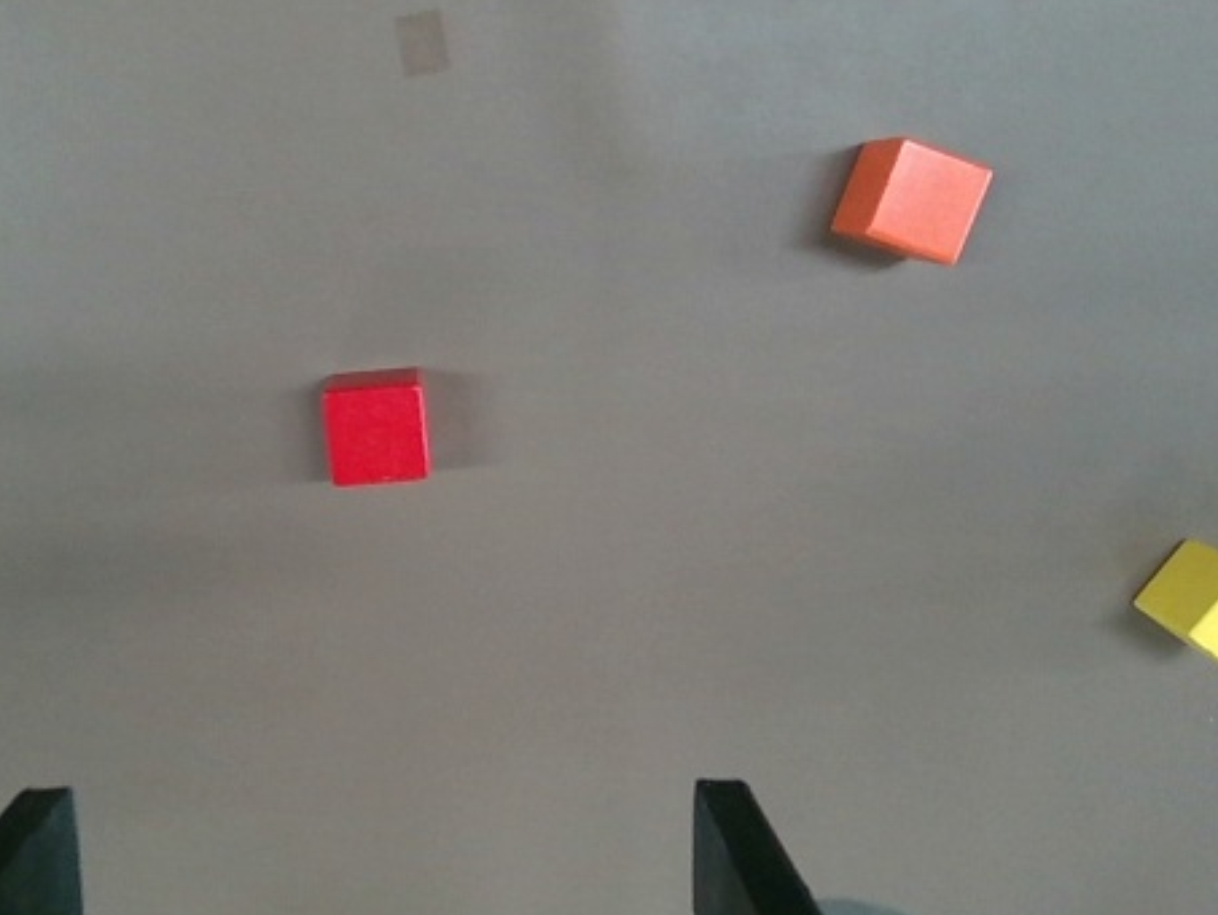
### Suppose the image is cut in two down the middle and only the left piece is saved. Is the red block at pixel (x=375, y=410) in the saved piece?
yes

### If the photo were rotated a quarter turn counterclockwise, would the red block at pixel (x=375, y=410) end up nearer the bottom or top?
bottom

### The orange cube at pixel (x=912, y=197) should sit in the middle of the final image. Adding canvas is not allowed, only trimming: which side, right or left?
left

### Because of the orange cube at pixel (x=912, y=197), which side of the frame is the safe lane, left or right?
left

